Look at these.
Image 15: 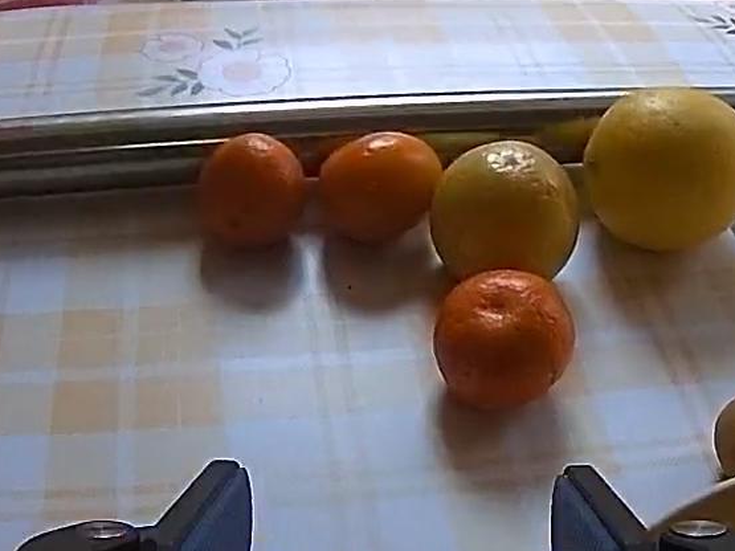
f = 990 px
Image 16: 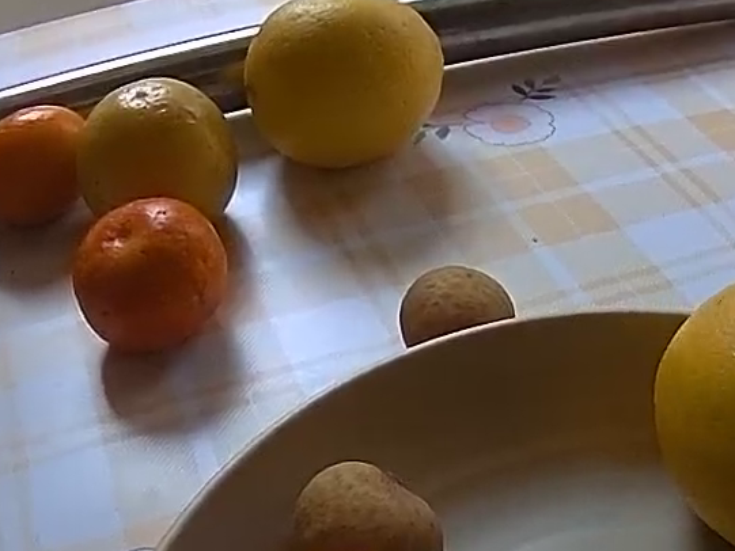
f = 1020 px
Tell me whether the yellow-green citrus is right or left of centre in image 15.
Right.
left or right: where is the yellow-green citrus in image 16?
Left.
